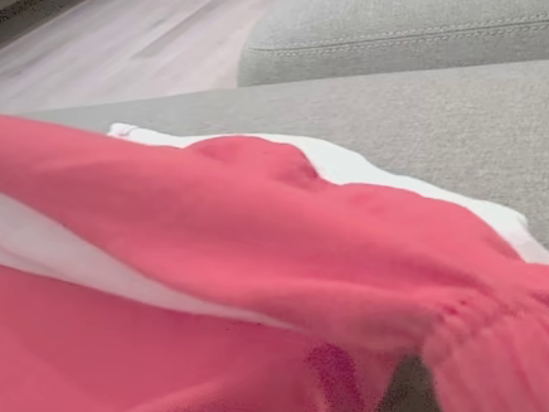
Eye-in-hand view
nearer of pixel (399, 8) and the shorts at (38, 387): shorts at (38, 387)
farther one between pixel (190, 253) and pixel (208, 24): pixel (208, 24)
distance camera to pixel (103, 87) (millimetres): 1834
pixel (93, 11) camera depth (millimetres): 2629
